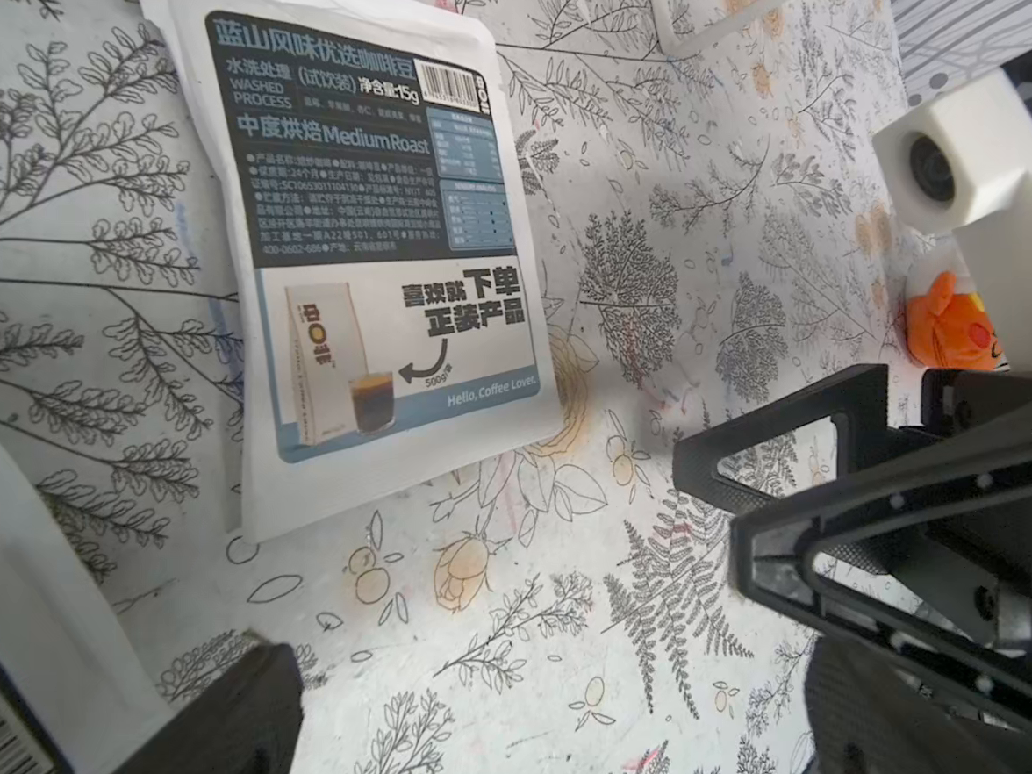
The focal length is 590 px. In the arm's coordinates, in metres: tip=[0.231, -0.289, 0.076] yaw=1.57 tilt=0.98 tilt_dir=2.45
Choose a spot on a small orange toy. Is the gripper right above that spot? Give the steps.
Small orange toy: at (953, 328)
Where the gripper would land: (352, 602)
Gap right in the image ≈ 0.409 m
Gap up in the image ≈ 0.118 m
Image right, in the arm's axes = (cos(yaw), sin(yaw)) = (cos(1.57), sin(1.57)) = (0.001, 1.000)
Image up, in the arm's axes = (-sin(yaw), cos(yaw)) = (-1.000, 0.001)
Move = gap right × image right + gap up × image up = 0.409 × (0.001, 1.000) + 0.118 × (-1.000, 0.001) = (-0.118, 0.409) m
New position = tip + move = (0.231, -0.289) + (-0.118, 0.409) = (0.113, 0.120) m
Distance to move = √((-0.118)² + 0.409²) = 0.426 m
Lined up (within 0.02 m)? 0.426 ≥ 0.02, so no
